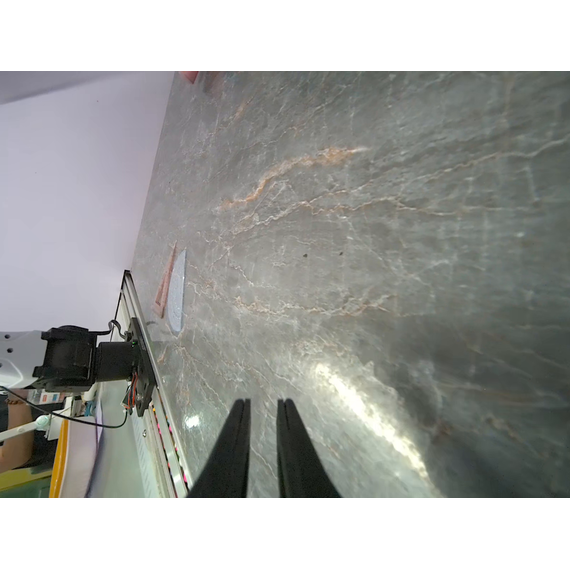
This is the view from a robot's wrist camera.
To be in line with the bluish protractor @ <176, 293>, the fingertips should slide 122 mm to the left.
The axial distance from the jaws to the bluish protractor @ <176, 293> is 234 mm.
